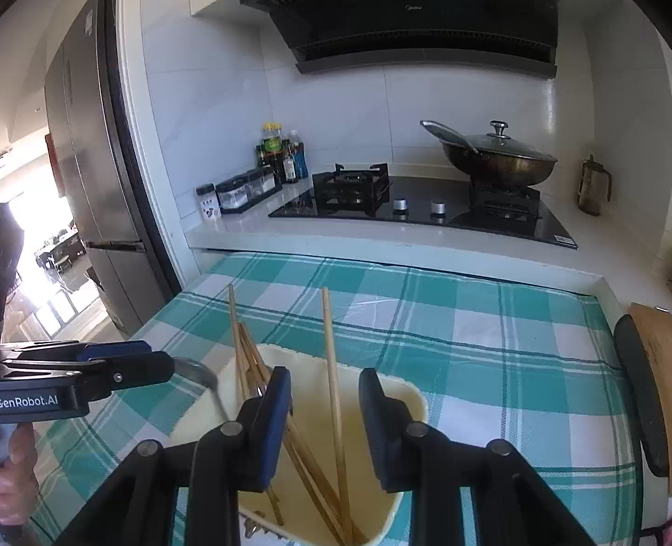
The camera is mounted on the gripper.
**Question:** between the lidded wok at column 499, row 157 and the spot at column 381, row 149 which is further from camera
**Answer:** Farther: the spot at column 381, row 149

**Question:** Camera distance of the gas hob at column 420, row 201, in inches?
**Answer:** Maybe 27.4in.

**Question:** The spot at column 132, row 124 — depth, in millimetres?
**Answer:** That's 516mm.

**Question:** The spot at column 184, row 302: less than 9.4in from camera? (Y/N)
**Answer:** N.

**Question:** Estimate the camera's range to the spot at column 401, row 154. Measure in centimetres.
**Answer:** It's roughly 96.5cm from the lens.

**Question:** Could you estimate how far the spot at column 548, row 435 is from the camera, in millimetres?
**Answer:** It's roughly 215mm from the lens.

